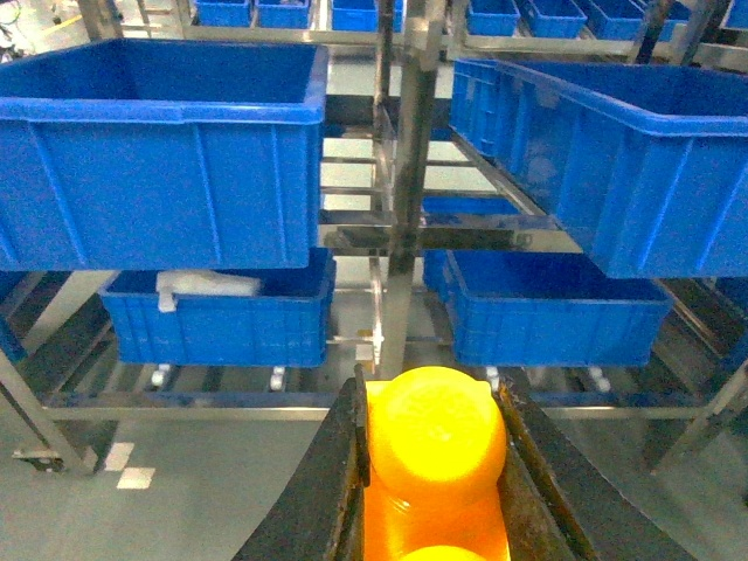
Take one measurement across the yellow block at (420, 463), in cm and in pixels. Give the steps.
Real size ≈ 2.5 cm
Edge pixels: (369, 463), (504, 463)
Size in the image = 504 - 369 = 135 px
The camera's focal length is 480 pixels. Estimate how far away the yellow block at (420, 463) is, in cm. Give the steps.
Depth = focal length · real size / size in the image = 480 · 2.5 / 135 = 8.9 cm
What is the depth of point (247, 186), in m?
0.44
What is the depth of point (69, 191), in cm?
42.8
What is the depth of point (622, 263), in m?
0.52
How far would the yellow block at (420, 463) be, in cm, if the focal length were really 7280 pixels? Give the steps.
Depth = focal length · real size / size in the image = 7280 · 2.5 / 135 = 134.8 cm
